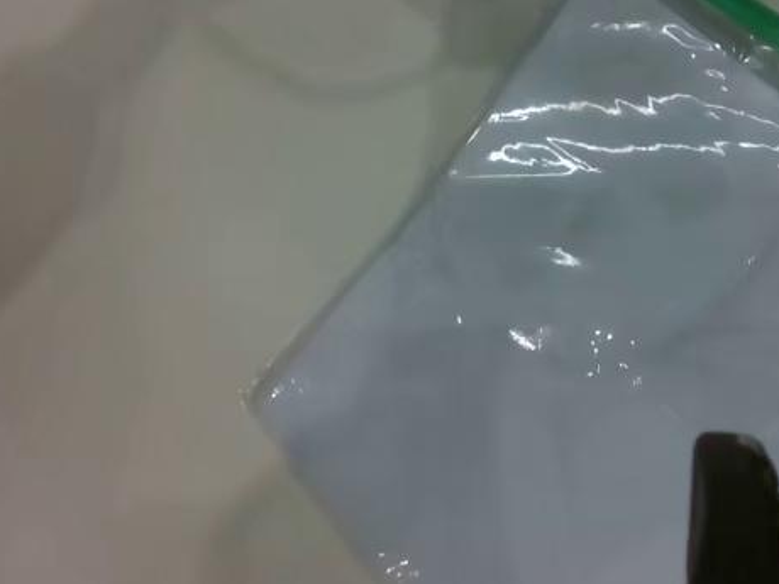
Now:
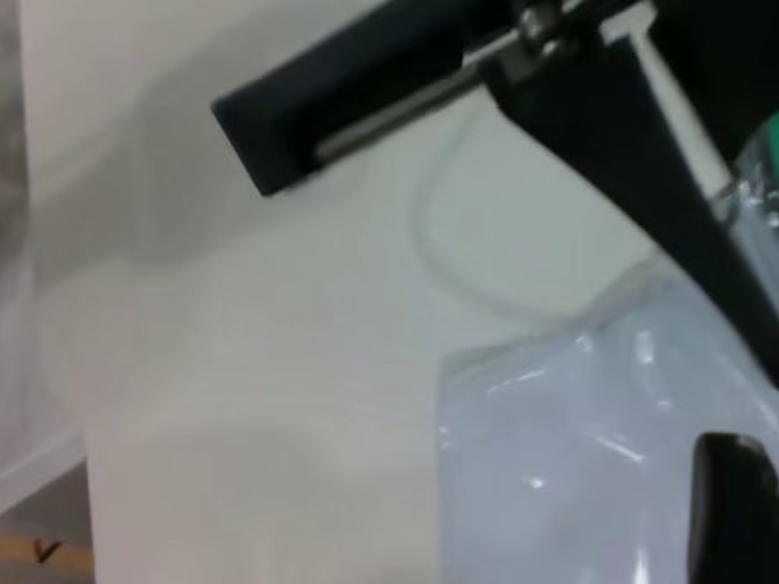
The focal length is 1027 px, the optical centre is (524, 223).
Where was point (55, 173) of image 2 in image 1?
out of view
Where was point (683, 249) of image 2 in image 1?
moved
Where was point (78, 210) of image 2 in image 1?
out of view
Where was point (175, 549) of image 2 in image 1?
out of view
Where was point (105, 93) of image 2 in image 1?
out of view
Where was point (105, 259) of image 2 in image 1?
out of view
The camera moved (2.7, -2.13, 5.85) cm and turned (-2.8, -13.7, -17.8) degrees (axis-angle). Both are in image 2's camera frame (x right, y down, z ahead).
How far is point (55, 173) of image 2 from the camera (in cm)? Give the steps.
In image 1: out of view, so can't triangulate
Estimated depth ≈ 50.5 cm
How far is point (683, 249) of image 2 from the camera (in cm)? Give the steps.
In image 1: it moved, so can't triangulate
Estimated depth ≈ 16.4 cm
